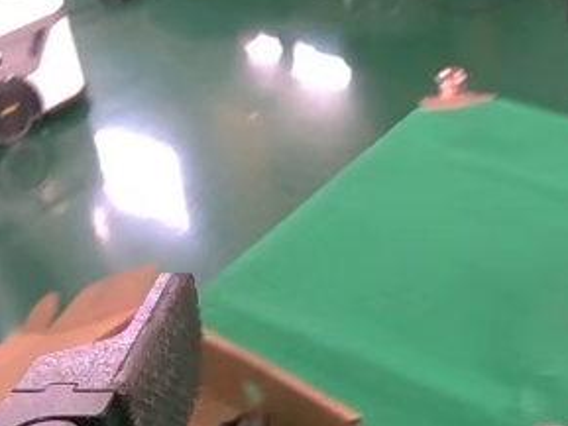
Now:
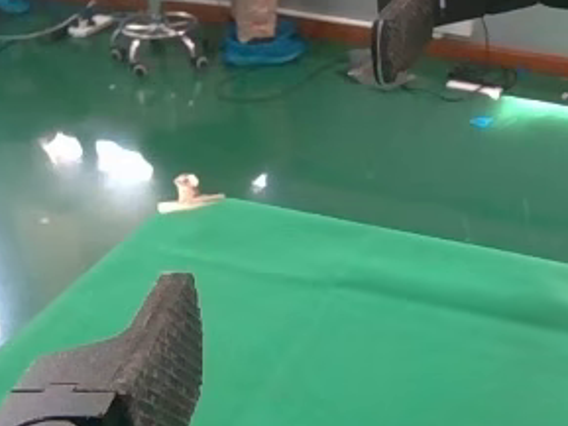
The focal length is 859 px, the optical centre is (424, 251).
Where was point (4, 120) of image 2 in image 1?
[214, 16]
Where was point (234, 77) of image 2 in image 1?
out of view
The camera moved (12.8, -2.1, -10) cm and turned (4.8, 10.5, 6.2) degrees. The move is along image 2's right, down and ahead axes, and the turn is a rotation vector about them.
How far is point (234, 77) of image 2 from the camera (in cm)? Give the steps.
Same point in image 1: out of view, so can't triangulate
Estimated depth ≈ 333.3 cm
